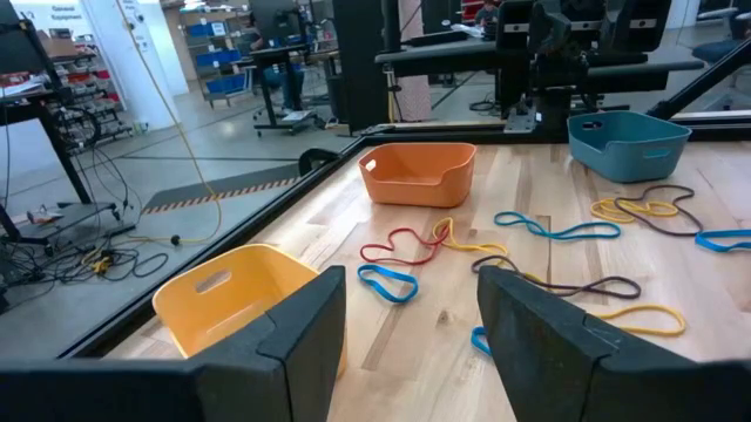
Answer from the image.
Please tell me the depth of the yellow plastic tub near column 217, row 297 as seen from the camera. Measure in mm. Estimated at 343 mm.
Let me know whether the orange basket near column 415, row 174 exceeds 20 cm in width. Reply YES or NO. NO
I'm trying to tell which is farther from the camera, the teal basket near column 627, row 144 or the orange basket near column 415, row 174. The orange basket is deeper.
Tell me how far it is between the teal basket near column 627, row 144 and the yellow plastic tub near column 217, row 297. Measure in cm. roughly 49.5 cm
